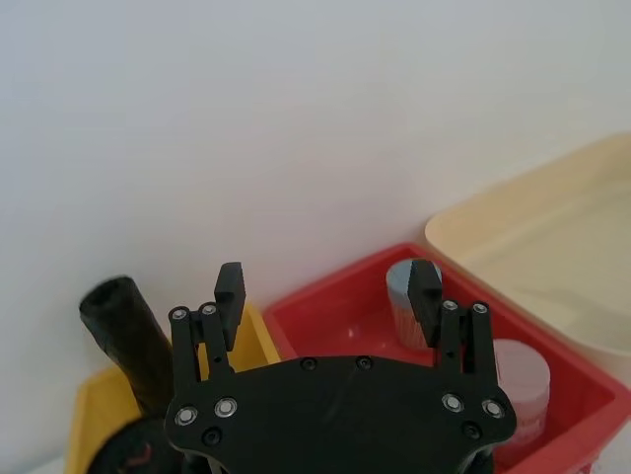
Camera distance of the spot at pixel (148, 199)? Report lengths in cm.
31.2
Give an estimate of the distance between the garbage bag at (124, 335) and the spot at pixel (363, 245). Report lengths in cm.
24.5
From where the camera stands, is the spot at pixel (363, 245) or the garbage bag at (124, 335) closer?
garbage bag at (124, 335)
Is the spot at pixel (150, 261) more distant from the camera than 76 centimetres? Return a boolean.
False
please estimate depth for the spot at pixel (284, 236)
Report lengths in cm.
37.7
